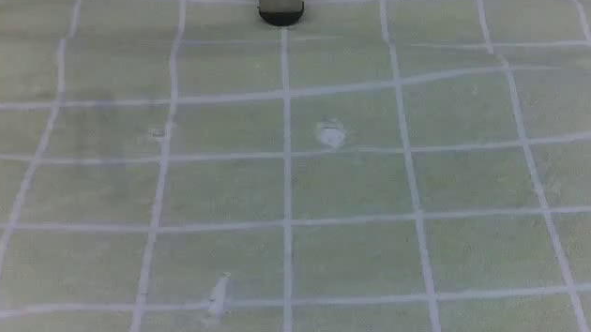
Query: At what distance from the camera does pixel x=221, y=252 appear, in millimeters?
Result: 307 millimeters
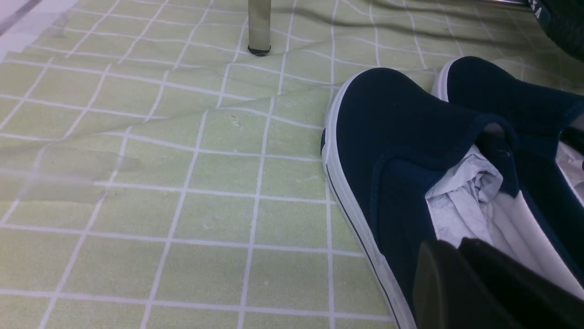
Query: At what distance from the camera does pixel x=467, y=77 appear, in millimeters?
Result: 331 millimeters
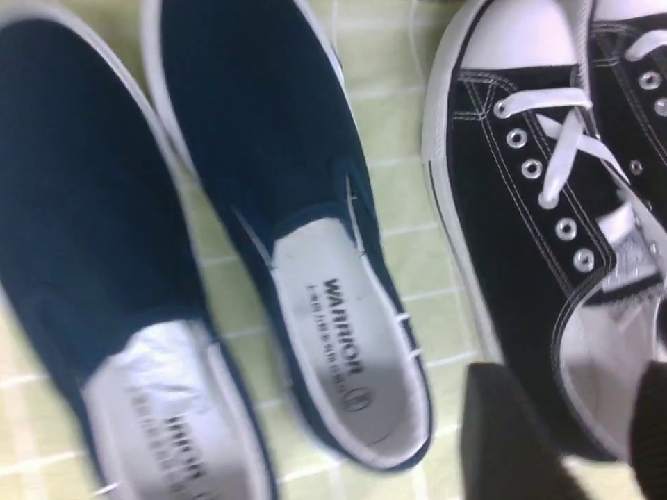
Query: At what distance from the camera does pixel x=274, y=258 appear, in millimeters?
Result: 271 millimeters
